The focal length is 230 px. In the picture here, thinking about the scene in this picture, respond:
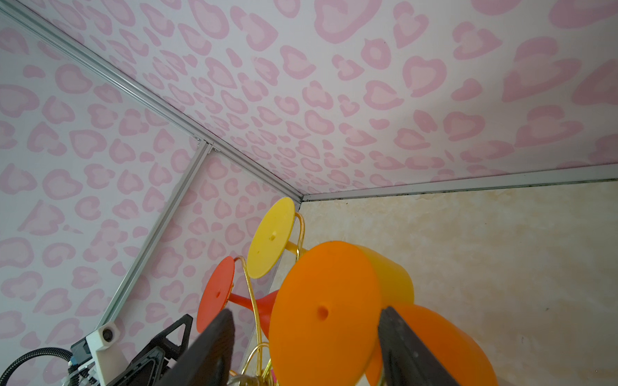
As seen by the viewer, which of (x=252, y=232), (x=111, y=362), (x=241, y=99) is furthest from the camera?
(x=252, y=232)

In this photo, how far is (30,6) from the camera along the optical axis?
1.701 feet

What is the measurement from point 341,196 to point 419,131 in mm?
357

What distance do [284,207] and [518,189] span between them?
15.83 inches

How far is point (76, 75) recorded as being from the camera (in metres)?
0.588

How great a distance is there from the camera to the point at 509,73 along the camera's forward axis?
0.285 meters

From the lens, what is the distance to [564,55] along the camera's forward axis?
0.251 metres

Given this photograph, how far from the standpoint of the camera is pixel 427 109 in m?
0.374

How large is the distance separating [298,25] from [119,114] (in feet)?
1.970

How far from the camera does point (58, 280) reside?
56.1 centimetres

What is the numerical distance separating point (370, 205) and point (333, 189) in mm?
187

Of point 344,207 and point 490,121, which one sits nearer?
point 490,121

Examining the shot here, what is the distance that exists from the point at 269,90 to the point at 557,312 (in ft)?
1.808

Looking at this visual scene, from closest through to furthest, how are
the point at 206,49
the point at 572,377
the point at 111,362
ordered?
the point at 572,377 < the point at 111,362 < the point at 206,49

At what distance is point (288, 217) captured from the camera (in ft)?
0.673

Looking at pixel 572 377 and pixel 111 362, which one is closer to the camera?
pixel 572 377

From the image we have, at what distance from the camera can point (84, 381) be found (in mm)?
337

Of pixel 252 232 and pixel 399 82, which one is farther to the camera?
pixel 252 232

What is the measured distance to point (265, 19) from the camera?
1.139 feet

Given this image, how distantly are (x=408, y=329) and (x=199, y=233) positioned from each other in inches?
30.80

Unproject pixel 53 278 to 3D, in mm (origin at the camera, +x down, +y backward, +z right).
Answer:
(195, -556, -627)

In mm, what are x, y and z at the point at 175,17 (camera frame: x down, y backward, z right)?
(-297, -407, -241)

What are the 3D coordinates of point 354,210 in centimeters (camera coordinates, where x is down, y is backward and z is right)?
(4.5, -65.7, 12.9)
